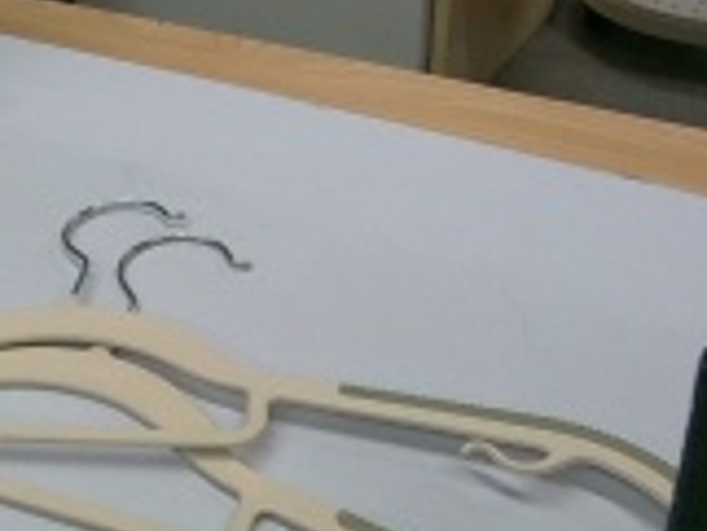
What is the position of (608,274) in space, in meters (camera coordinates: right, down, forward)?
(0.093, 0.004, 0.386)

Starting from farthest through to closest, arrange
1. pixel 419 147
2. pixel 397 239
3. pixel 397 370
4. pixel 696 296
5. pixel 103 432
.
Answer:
pixel 419 147, pixel 397 239, pixel 696 296, pixel 397 370, pixel 103 432

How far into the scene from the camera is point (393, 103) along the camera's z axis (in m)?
0.542

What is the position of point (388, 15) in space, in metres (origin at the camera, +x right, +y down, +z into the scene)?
(0.047, -0.403, 1.618)

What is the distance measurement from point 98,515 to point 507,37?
1.725 m

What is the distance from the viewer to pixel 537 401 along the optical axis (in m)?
0.328

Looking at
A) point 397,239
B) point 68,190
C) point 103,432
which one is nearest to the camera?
point 103,432

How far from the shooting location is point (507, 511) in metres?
0.289

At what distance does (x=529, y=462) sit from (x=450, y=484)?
0.027m

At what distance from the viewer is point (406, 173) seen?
44.5 centimetres

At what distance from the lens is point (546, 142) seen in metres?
0.506

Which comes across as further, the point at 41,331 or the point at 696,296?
the point at 696,296

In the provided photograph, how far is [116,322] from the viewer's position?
353 mm

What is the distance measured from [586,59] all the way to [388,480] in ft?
5.774

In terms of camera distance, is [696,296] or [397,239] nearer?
[696,296]

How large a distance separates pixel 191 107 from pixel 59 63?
0.105m

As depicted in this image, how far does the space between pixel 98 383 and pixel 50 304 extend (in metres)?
0.053

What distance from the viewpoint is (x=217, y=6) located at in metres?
1.690

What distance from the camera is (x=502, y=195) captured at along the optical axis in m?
0.430

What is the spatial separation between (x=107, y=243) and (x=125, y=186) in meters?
0.046

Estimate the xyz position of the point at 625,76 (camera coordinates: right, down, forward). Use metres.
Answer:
(0.476, -0.338, 1.890)

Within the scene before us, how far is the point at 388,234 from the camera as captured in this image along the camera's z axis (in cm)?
40.4
